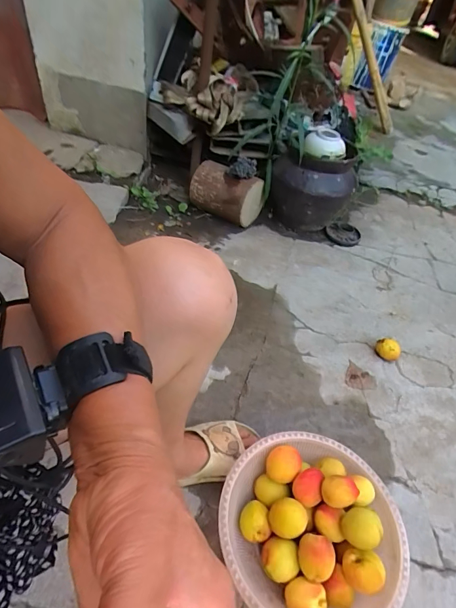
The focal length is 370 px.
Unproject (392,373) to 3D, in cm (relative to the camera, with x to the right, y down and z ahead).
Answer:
(38.8, 16.3, 86.8)

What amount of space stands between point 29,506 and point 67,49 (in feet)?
4.03

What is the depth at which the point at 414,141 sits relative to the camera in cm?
184.5

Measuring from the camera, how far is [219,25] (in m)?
1.12

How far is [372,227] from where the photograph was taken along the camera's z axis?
131.4 cm

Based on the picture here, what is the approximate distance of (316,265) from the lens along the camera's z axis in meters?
1.13

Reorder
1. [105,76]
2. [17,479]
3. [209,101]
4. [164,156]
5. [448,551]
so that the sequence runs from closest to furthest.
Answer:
1. [17,479]
2. [448,551]
3. [209,101]
4. [105,76]
5. [164,156]

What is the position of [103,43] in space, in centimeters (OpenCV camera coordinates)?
(-35.7, -74.8, 105.9)

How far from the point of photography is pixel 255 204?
1.14m

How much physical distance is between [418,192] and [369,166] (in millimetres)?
228

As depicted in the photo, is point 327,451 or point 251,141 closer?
point 327,451

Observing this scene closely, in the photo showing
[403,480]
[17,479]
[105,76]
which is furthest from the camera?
[105,76]

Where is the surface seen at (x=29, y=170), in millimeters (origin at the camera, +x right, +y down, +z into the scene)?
(-137, -92, 253)

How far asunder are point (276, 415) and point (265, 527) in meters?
0.23

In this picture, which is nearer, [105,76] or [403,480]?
[403,480]

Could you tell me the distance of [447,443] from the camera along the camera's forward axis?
2.488 feet

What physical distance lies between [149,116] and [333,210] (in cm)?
65.6

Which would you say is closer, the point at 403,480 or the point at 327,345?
the point at 403,480

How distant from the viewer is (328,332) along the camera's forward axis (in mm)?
935

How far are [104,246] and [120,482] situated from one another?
167 mm

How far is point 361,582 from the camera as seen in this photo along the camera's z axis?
0.50 meters

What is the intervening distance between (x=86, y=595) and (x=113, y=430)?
77 mm

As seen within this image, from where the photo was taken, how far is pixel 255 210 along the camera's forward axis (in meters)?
1.16
